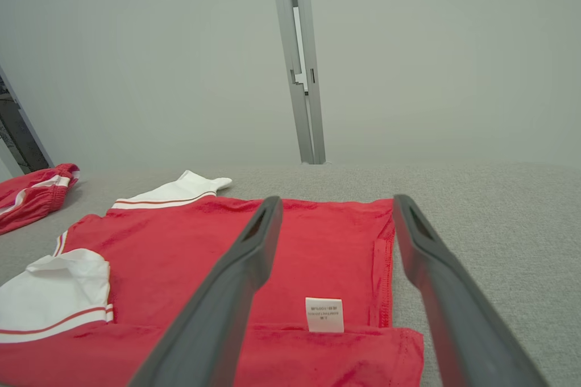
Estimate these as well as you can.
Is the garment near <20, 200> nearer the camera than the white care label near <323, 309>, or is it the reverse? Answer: The white care label
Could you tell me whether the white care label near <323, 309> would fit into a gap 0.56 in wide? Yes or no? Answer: No
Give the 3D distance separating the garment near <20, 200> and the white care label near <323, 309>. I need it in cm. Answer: Approximately 54.4 cm
